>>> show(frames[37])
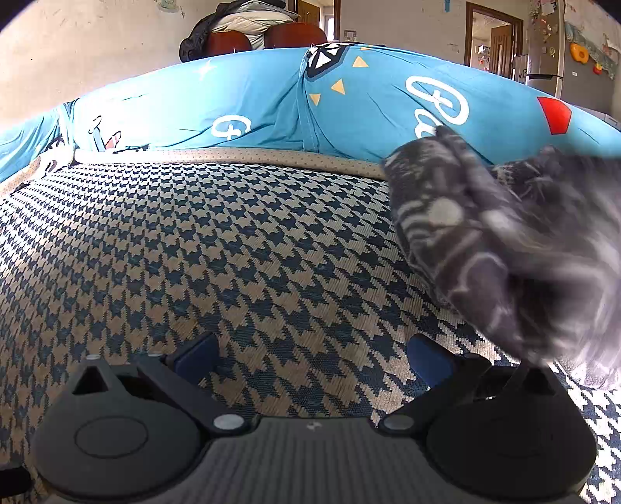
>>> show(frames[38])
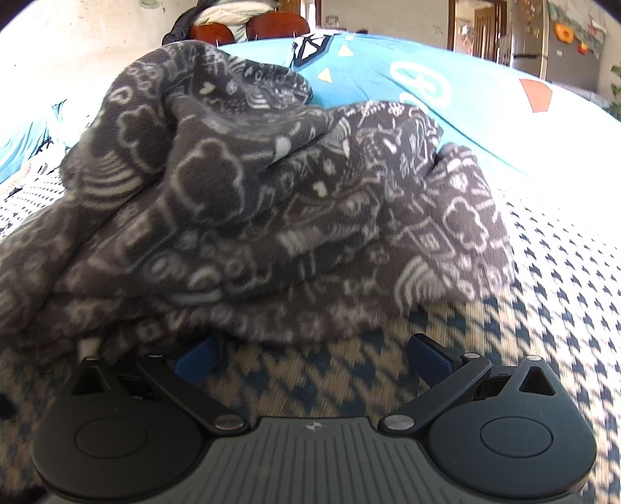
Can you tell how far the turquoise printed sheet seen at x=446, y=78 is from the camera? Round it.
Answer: 28 centimetres
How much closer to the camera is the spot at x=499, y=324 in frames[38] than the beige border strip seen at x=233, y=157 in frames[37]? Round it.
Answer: 22 centimetres
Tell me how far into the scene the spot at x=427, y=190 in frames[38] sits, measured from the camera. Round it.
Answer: 21 centimetres
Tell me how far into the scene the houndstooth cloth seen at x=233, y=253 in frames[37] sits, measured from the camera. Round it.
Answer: 21 centimetres
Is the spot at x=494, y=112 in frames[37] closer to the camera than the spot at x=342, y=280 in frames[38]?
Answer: no
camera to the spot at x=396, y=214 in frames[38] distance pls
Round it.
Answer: 21 centimetres
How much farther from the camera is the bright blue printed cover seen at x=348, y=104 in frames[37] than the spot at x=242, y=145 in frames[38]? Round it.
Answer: 21 centimetres
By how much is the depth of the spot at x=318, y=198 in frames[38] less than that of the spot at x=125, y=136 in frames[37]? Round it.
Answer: 28 centimetres
